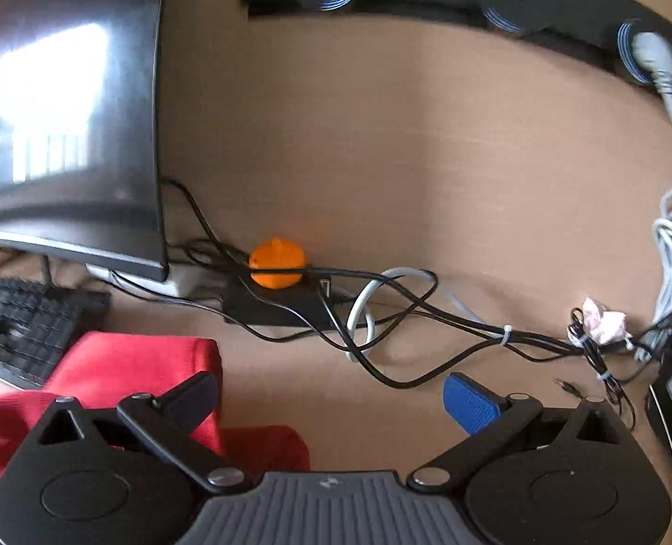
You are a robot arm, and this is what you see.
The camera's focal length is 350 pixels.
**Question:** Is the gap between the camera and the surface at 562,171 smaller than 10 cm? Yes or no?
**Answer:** No

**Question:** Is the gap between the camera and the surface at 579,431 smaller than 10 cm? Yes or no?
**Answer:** Yes

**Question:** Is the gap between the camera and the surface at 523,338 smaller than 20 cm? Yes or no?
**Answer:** No

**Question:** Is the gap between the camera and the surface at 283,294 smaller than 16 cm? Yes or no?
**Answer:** No

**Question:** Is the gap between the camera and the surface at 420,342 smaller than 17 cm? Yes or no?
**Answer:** No

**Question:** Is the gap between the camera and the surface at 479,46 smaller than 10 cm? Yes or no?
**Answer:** No

